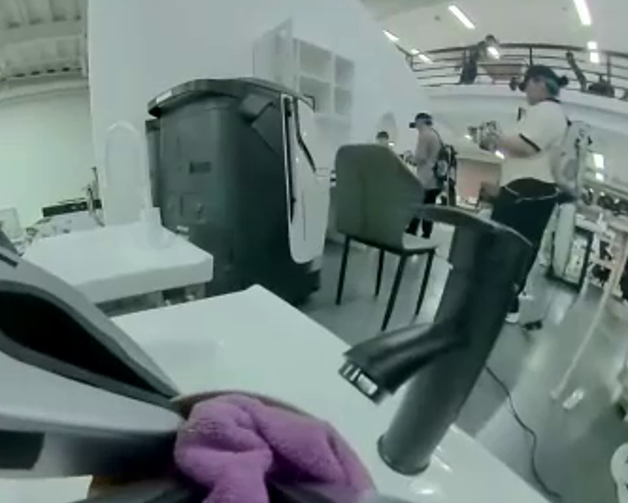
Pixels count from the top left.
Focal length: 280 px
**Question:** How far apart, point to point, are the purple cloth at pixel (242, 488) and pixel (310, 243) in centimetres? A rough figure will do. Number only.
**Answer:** 137

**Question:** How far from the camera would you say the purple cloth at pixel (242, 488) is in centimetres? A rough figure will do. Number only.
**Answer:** 7

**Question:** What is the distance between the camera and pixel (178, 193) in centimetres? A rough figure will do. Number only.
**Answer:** 110

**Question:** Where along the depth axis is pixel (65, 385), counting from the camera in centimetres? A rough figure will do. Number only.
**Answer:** 5

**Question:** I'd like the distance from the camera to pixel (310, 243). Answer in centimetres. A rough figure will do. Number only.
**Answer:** 144

